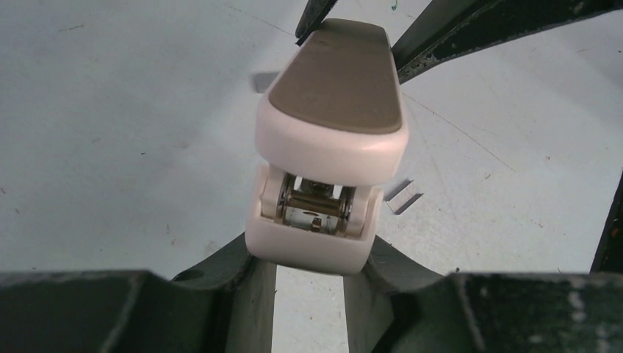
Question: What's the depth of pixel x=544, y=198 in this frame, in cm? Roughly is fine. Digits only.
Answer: 26

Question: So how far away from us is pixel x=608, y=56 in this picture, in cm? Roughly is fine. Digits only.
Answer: 30

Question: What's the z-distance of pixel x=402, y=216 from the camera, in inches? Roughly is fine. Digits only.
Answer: 9

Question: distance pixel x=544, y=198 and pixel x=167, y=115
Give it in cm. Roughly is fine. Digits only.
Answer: 30

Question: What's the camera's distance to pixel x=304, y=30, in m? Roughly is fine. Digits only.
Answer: 0.11

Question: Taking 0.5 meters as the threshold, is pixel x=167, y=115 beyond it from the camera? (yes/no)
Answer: No.

